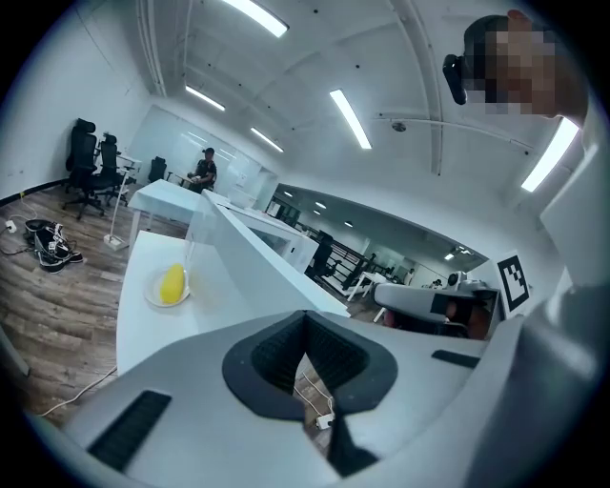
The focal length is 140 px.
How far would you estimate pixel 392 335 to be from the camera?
6.6 centimetres

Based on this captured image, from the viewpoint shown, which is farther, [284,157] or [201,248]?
[284,157]

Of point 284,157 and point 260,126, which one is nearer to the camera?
point 260,126

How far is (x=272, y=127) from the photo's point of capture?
4.143m

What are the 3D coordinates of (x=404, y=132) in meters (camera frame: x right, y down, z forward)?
(1.914, -2.066, 2.009)

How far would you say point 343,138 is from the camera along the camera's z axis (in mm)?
3161

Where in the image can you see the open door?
(254, 256)

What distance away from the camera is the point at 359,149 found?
3.180 meters

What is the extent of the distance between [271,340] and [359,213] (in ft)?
15.782

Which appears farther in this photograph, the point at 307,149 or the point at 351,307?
the point at 307,149

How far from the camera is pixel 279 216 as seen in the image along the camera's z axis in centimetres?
413.5

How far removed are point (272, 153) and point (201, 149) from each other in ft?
8.409

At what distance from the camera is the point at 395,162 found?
2.769 metres

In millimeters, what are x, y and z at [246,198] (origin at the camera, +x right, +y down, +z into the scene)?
(-177, -132, 416)

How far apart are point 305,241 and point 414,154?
11.222 feet

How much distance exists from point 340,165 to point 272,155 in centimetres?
290.4

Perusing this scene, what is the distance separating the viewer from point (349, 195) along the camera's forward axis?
3.570 m

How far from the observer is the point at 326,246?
2.267 metres
